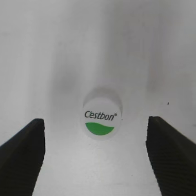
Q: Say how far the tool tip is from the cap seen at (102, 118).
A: approx 1.5 centimeters
